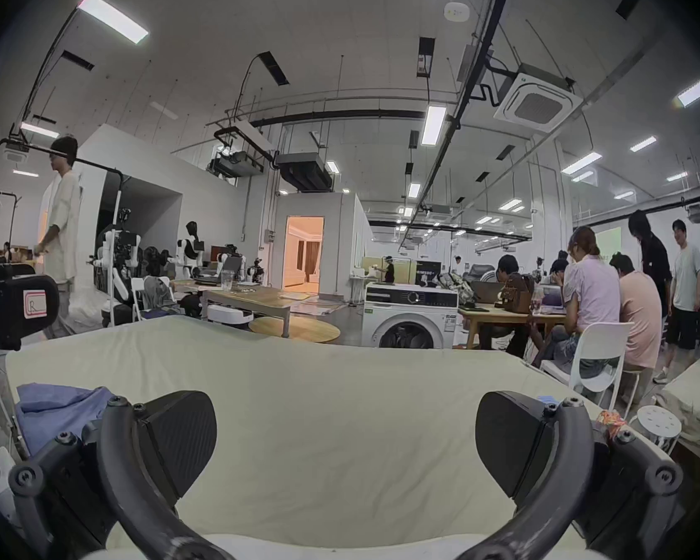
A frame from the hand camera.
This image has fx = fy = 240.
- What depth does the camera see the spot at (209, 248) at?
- 4.98 m
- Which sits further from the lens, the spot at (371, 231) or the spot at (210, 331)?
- the spot at (371, 231)
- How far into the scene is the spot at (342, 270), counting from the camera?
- 6.44 m
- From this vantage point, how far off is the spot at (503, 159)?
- 6.25 m
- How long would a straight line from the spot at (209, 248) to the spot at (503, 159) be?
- 9.27 m
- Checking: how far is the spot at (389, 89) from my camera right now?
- 3.99 m
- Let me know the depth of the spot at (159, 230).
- 4.07 m
